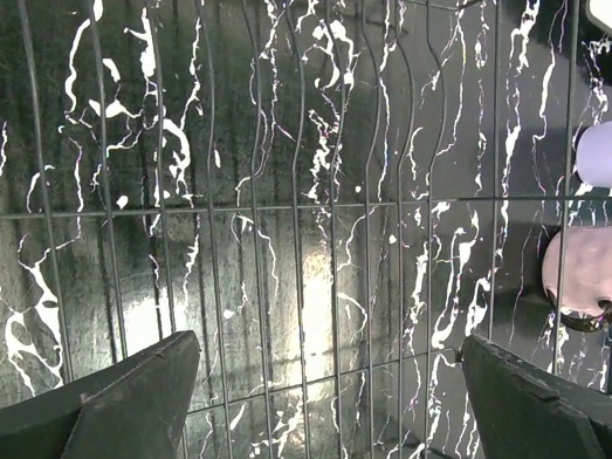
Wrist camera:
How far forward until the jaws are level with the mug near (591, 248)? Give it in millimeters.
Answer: 206
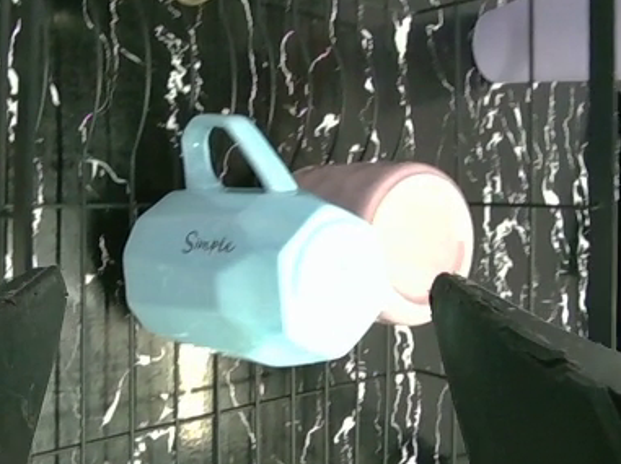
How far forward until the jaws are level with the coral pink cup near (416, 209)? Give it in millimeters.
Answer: 120
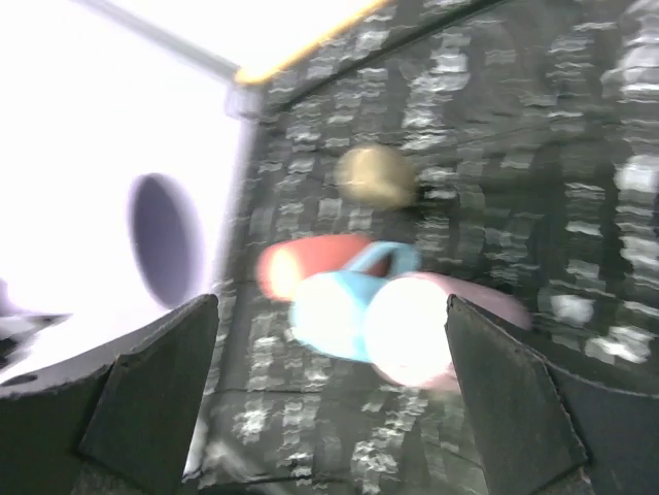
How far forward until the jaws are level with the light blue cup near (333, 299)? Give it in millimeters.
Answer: 101
